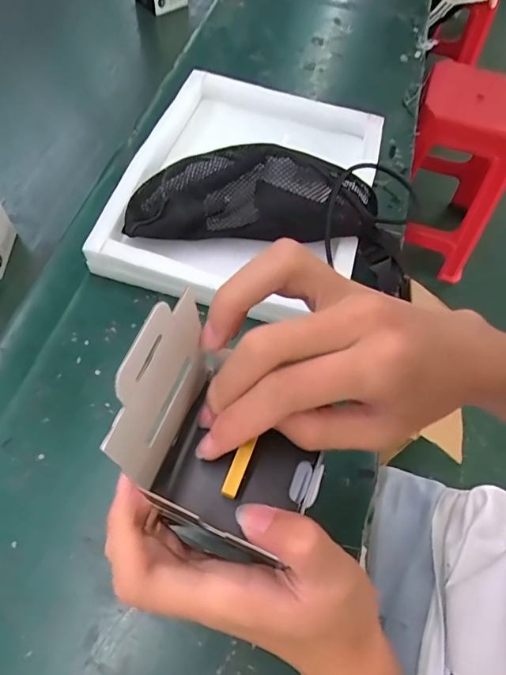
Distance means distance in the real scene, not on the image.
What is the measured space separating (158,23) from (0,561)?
99.5 cm

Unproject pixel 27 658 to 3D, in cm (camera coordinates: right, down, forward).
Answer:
(-17.0, 24.2, 34.0)

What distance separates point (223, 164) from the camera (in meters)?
0.49

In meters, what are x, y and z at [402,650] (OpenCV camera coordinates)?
(0.136, 0.286, 0.411)

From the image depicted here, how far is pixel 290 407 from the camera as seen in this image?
19.4 cm

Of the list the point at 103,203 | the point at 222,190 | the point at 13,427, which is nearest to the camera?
the point at 13,427

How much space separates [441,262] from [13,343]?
132.6 centimetres

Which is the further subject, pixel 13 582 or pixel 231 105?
pixel 231 105

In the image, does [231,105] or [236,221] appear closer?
[236,221]

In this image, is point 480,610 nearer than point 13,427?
Yes

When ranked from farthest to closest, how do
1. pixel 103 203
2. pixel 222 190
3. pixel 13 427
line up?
pixel 103 203 > pixel 222 190 > pixel 13 427

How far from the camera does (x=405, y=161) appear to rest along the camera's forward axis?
2.196ft

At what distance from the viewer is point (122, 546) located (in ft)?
0.66

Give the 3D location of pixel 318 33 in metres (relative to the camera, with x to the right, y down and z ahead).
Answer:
(0.127, -0.593, 0.878)

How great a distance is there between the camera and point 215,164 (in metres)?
0.51

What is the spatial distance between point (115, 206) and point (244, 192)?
0.512 ft

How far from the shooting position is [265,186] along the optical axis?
47.8 cm

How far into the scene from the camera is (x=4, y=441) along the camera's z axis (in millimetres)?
418

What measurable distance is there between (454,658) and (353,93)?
0.97 metres

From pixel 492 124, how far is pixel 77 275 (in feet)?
4.46

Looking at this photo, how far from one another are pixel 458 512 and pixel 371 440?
0.36m

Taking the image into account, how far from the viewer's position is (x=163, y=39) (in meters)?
0.94

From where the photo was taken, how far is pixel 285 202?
0.49 meters
